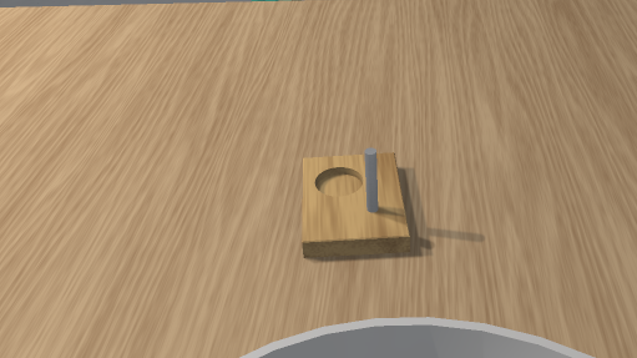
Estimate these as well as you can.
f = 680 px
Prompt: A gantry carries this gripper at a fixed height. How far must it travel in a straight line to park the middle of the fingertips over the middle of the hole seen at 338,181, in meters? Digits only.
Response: 0.22

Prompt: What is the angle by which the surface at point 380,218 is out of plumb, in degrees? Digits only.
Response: 90

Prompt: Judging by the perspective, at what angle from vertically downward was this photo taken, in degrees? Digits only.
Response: 53

